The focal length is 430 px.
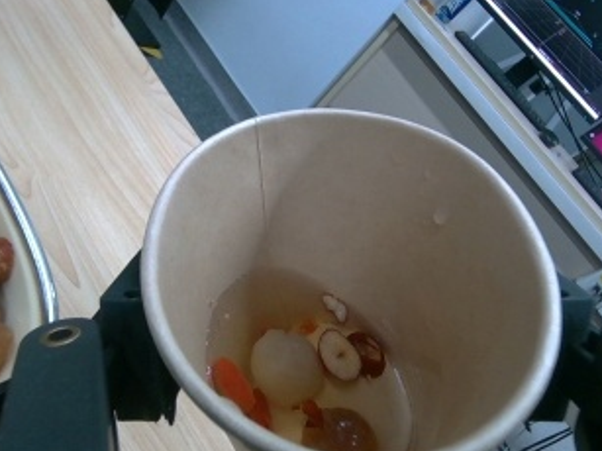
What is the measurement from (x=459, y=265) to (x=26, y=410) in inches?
3.22

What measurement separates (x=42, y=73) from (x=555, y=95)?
1.60 metres

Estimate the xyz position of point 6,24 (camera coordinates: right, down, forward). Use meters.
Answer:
(-0.254, -0.173, 0.356)

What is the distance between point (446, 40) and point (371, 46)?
8.80 inches

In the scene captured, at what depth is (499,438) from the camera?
0.06 metres

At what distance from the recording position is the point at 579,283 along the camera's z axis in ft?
3.71

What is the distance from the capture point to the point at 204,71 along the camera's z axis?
1701 millimetres

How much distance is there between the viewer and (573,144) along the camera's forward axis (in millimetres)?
1448

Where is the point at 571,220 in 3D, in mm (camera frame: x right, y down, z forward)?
(694, -12, 1108)

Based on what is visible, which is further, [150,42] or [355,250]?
[150,42]

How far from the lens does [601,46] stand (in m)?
1.34

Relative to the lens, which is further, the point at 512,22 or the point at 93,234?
the point at 512,22

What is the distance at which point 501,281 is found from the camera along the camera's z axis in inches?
3.27

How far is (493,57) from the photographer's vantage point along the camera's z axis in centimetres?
167.3

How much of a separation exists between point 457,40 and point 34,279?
5.020ft

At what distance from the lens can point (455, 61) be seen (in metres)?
1.23

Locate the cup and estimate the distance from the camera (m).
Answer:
(350, 283), 0.131 m

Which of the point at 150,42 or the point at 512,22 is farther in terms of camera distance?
the point at 150,42
